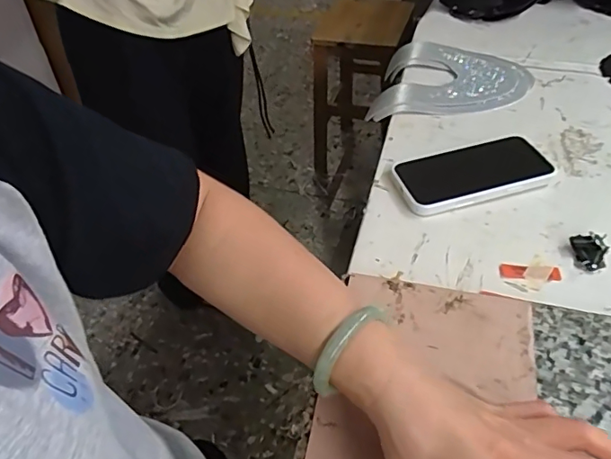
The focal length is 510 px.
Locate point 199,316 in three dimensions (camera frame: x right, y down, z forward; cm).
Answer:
(-27.5, 22.6, 134.1)

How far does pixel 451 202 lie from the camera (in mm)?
523

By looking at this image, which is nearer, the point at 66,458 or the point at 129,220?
the point at 66,458

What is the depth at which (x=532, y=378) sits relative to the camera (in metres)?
0.363

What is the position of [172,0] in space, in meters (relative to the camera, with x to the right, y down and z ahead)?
(-0.205, -0.354, 0.798)

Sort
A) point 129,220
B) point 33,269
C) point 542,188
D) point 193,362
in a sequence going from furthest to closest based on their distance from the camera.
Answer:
point 193,362 → point 542,188 → point 129,220 → point 33,269

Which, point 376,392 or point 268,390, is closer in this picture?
point 376,392

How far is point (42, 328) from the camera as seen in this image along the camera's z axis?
22.5 centimetres

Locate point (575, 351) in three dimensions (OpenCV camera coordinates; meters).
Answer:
(0.200, 0.090, 0.378)

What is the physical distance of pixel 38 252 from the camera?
0.796ft

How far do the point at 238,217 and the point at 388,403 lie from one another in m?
0.165

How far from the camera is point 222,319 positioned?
1316mm

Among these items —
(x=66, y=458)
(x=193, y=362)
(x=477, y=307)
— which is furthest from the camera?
(x=193, y=362)

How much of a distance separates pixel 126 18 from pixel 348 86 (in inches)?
38.53

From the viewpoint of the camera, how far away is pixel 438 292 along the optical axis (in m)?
0.421

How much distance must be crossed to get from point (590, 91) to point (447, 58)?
0.198m

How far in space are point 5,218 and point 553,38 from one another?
843 mm

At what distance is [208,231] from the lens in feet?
1.180

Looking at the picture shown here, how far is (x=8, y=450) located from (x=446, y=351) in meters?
0.289

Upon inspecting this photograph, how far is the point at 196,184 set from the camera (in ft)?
1.178

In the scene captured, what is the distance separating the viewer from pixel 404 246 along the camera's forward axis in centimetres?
49.7

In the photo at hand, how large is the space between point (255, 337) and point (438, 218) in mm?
831

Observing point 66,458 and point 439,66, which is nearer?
point 66,458
